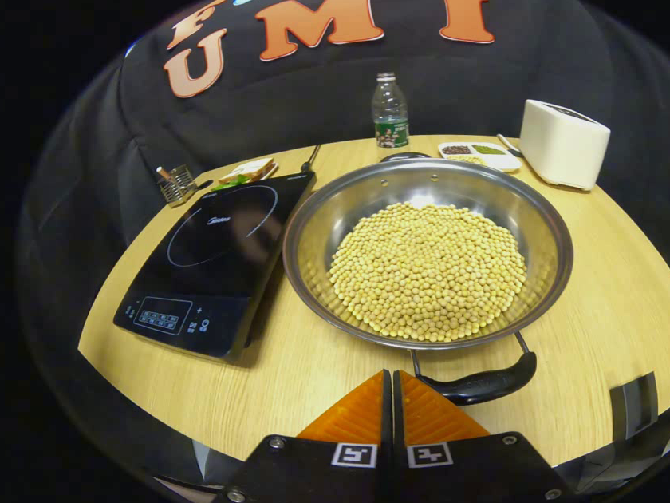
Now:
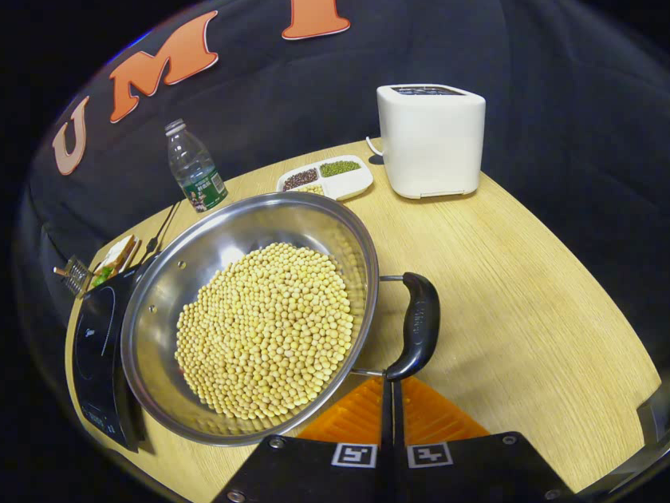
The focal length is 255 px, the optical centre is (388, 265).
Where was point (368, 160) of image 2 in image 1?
[508, 151]
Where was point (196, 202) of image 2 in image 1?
[387, 138]
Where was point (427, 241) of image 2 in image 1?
[564, 211]
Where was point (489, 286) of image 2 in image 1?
[602, 244]
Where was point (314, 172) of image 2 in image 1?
[468, 148]
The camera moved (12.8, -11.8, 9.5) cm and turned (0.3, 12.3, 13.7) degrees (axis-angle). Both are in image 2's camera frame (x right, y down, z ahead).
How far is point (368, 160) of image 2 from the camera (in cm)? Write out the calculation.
Match in image 1: (508, 151)
Lens distortion: too large to triangulate
Estimated depth ≈ 43.4 cm
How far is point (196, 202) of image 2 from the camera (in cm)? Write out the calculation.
Match in image 1: (387, 138)
Lens distortion: too large to triangulate
Estimated depth ≈ 27.1 cm
